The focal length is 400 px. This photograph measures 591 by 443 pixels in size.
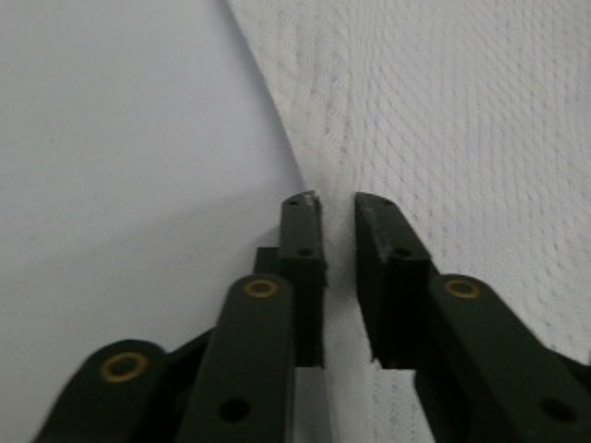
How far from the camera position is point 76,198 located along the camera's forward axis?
106 mm

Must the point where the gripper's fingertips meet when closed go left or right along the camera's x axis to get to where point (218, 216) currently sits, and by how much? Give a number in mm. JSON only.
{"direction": "left", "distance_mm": 32}

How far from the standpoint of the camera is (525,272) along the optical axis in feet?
0.461

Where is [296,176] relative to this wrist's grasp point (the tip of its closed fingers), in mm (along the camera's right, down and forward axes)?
(-10, -15, 2)

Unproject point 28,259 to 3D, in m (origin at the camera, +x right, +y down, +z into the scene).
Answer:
(-0.067, 0.009, 0.099)

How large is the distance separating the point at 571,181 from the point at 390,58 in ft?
0.303

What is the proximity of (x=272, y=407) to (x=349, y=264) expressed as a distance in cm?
5.9

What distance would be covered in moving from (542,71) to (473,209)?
97 mm

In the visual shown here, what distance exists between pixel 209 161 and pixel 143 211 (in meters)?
0.024

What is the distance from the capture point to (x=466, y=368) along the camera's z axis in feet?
0.189

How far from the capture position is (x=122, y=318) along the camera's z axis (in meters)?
0.100

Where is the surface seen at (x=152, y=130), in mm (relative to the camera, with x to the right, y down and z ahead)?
(-42, -27, 117)

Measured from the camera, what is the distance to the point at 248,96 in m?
0.130

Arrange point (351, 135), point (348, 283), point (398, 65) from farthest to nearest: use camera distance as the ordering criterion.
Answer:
point (398, 65) > point (351, 135) > point (348, 283)

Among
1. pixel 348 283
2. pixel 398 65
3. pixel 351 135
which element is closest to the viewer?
pixel 348 283

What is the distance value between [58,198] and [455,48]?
0.161 metres

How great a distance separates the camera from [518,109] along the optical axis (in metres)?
0.172

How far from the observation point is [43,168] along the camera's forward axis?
0.345 feet

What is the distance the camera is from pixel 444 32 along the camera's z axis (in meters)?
0.171

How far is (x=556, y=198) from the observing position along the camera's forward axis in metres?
0.161

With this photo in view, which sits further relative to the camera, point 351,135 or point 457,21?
point 457,21

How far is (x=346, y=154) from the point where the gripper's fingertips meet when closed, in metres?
0.025

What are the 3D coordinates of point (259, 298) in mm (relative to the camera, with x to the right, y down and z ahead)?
(-6, 13, 70)

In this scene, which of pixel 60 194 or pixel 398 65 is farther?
pixel 398 65

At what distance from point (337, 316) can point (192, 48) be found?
9.5cm

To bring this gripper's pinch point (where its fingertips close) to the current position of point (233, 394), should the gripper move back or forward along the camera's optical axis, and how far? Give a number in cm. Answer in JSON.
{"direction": "back", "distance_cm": 6.0}
